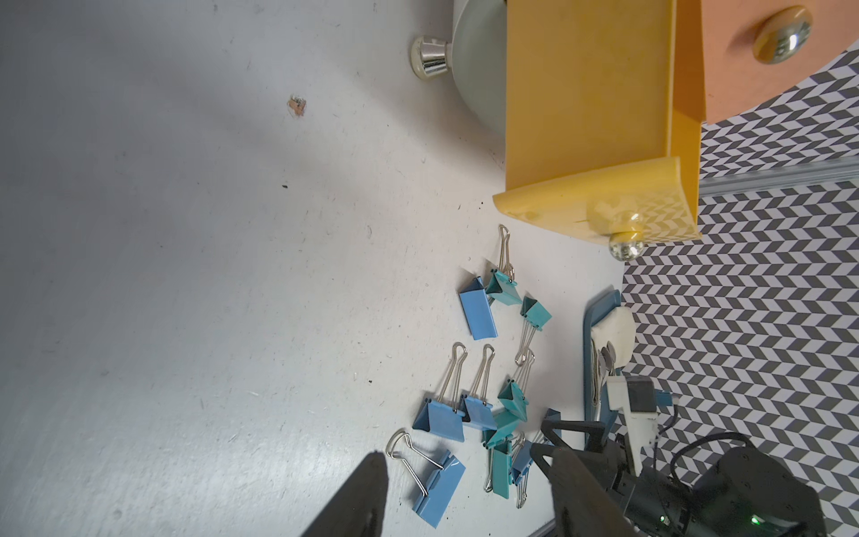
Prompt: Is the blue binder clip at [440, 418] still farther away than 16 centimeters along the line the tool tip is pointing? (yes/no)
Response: no

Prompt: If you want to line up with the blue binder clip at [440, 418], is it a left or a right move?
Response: left

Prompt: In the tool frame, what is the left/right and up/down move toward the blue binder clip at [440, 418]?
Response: left 1.2 centimeters / down 12.4 centimeters

